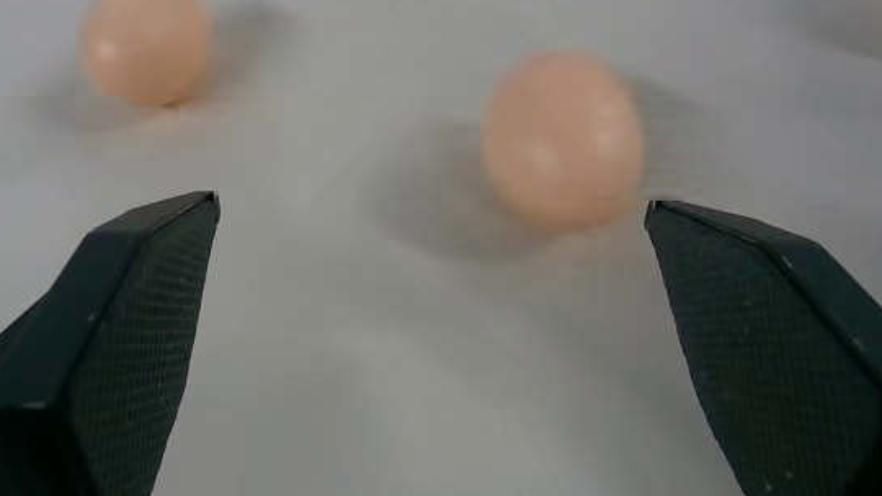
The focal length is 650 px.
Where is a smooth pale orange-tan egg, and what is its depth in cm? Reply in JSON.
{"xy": [564, 146], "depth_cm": 14.9}
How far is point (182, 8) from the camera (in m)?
0.203
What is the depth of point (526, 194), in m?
0.154
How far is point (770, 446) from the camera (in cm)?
7.1
